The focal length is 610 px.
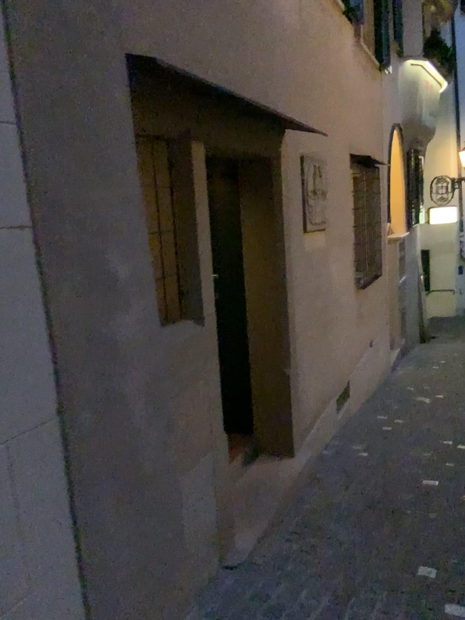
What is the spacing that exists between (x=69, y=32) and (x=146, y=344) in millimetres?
776

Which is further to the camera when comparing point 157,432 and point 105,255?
point 157,432

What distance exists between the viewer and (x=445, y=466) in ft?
15.2

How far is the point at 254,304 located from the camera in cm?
426

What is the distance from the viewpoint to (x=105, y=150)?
4.87 ft

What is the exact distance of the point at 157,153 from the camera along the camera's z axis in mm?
2751

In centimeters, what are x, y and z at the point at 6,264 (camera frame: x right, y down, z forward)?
(-44, -9, 117)

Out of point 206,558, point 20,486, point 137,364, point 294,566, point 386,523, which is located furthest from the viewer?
point 386,523

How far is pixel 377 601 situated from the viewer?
2748 mm

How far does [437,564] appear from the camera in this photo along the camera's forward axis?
122 inches

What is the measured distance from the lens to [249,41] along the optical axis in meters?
3.61

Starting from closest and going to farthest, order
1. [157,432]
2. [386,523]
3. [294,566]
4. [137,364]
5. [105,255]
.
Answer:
[105,255] < [137,364] < [157,432] < [294,566] < [386,523]

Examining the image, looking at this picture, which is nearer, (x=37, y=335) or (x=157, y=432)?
(x=37, y=335)

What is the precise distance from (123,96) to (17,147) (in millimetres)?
474

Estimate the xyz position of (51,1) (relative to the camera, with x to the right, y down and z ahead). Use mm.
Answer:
(-396, -675, 1317)

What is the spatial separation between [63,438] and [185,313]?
1.56 metres

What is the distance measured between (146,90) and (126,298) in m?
1.23

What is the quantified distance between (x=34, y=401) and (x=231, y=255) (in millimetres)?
3180

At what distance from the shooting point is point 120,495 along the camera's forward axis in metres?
1.48

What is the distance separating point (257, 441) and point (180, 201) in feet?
7.19

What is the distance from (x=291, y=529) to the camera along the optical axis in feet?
11.5

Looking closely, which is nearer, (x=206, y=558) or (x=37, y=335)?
(x=37, y=335)

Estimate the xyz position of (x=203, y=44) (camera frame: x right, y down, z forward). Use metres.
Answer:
(-0.14, -1.31, 2.97)
